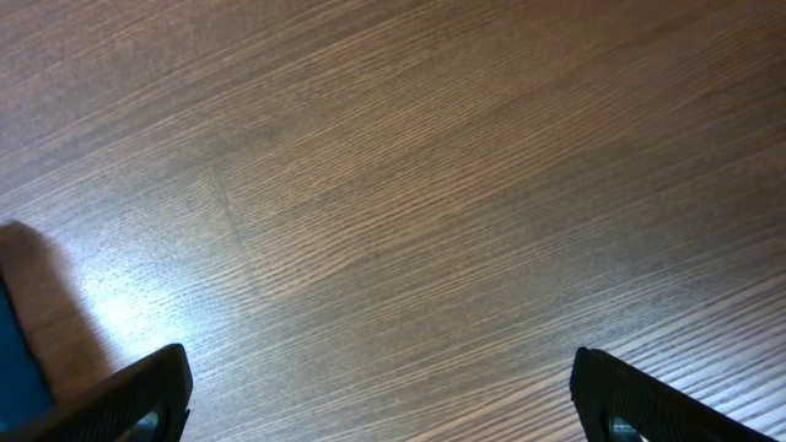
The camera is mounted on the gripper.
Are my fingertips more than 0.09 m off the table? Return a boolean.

True.

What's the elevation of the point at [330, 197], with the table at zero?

0.000 m.

